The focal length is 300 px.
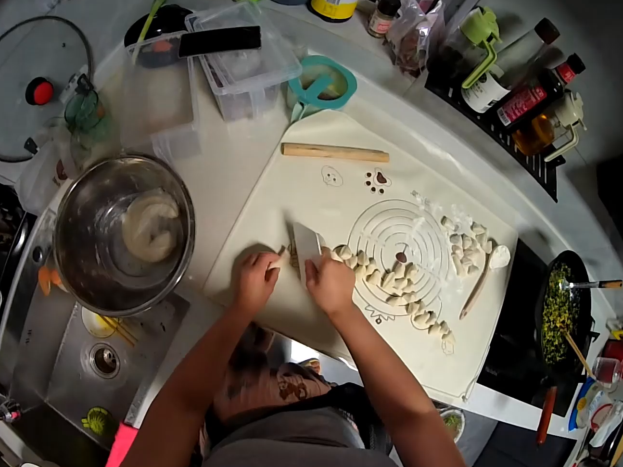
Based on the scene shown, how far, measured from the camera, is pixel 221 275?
55.8cm

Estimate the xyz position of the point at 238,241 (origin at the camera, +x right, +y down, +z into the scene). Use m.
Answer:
(-0.145, 0.015, 0.581)

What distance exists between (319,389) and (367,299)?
0.219m

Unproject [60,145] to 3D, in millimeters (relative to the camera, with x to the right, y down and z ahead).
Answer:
(-494, -187, 413)

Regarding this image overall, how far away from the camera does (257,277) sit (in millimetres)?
509

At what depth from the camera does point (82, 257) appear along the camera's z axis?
18.40 inches

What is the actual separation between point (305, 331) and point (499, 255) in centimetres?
52.8

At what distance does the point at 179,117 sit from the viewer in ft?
2.047

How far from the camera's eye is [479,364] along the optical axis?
0.625 meters

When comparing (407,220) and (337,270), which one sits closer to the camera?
(337,270)

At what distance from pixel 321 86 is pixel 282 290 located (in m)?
0.445

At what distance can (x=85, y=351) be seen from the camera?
62.9cm

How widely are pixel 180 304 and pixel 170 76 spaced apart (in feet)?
1.760

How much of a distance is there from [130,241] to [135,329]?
1.099 ft

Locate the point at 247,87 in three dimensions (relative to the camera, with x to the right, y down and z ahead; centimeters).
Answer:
(-10.9, -26.7, 48.3)

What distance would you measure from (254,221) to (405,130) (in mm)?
449

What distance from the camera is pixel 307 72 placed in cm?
60.2

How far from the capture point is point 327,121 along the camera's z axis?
641 mm

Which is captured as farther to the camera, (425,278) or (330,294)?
(425,278)

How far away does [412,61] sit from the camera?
520 millimetres

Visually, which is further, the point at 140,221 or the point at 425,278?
the point at 425,278
